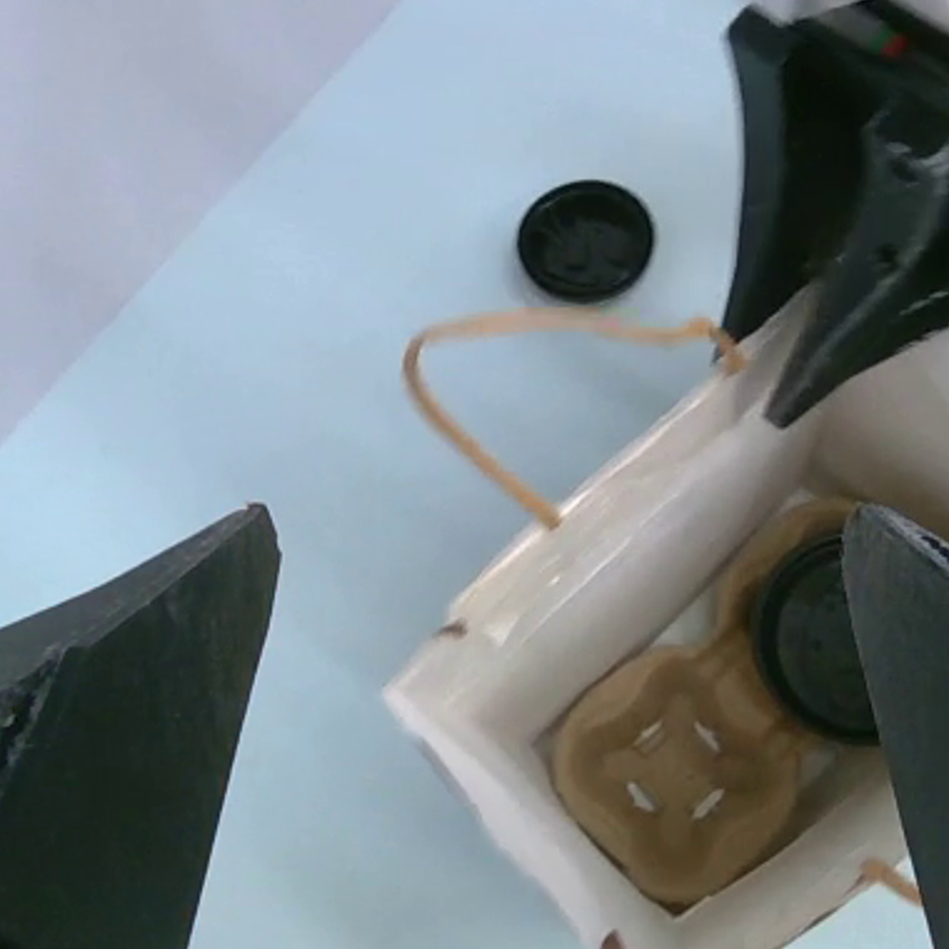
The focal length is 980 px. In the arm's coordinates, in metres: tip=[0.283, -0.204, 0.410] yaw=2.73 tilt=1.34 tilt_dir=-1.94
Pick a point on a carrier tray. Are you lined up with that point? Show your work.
Carrier tray: at (673, 767)
Where the gripper would land, going straight down: (707, 777)
Offset right in the picture ≈ -0.018 m
Offset up in the picture ≈ 0.005 m
Picture right, in the arm's axes = (cos(yaw), sin(yaw)) = (cos(2.73), sin(2.73)) = (-0.916, 0.400)
Picture up, in the arm's axes = (-sin(yaw), cos(yaw)) = (-0.400, -0.916)
Move = offset right × picture right + offset up × picture up = -0.018 × (-0.916, 0.400) + 0.005 × (-0.400, -0.916) = (0.014, -0.012) m
New position = tip + move = (0.283, -0.204) + (0.014, -0.012) = (0.297, -0.216) m
Distance to move = √(0.014² + (-0.012)²) = 0.018 m
Lined up (within 0.02 m)? 0.018 < 0.02, so yes
